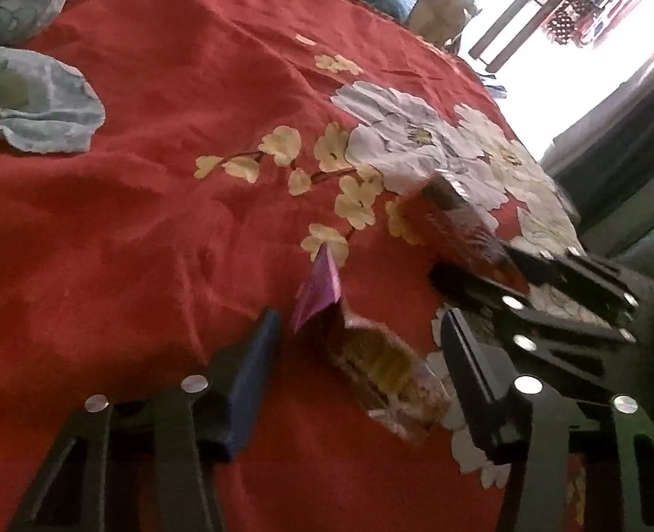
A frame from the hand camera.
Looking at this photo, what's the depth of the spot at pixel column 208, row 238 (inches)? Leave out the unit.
4.3
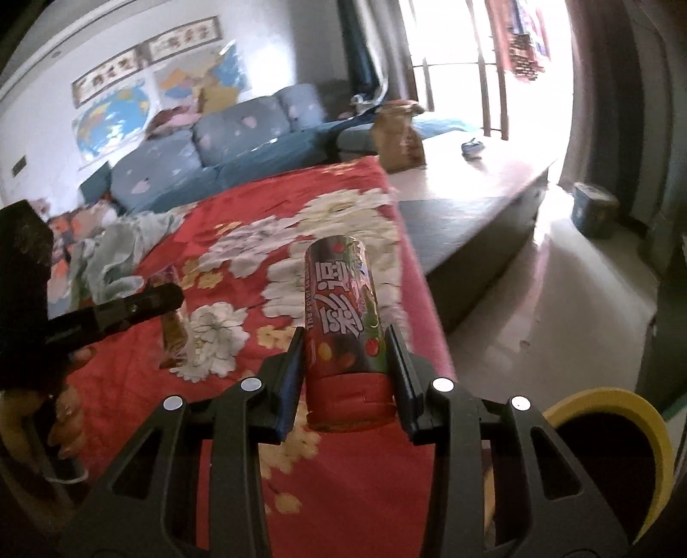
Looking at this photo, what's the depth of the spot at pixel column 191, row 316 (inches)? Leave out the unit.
11.0
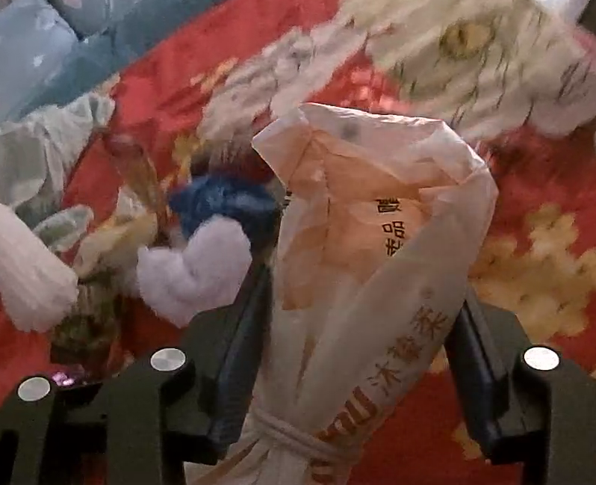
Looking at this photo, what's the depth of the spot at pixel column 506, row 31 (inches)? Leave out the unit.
10.1
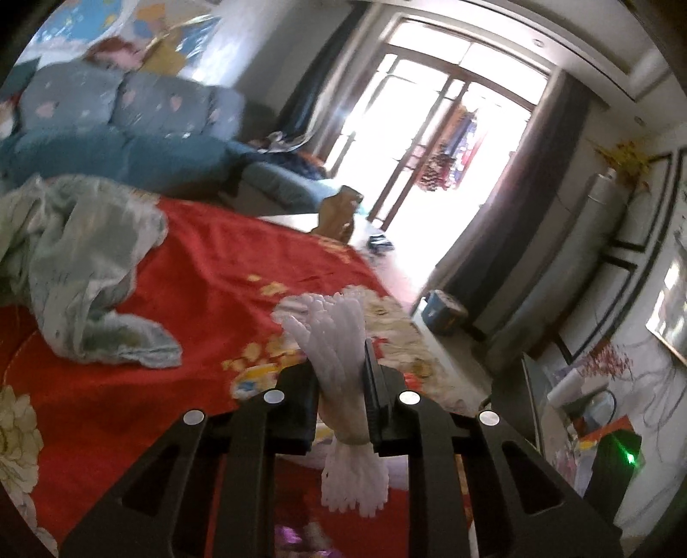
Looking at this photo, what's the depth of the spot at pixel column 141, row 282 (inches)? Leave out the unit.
10.5
